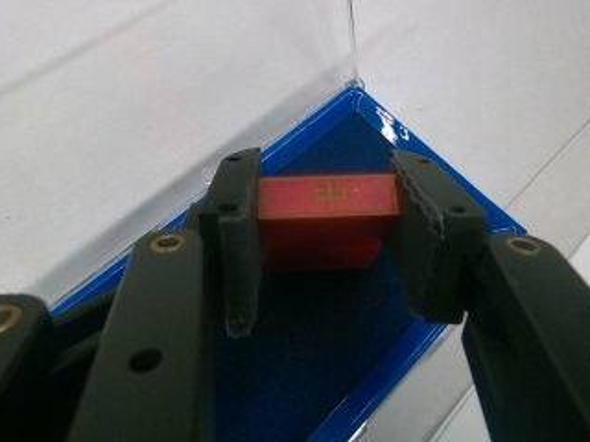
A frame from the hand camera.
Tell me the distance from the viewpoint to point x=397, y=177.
10.2 cm

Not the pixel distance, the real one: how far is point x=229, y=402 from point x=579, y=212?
15.1 cm

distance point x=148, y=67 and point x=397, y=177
12.3 cm

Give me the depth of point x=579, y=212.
15.9 cm

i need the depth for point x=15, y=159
14.8 cm

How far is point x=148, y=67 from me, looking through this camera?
16.9 cm

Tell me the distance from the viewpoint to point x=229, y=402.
11.0 cm

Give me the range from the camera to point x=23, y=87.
16.0 cm

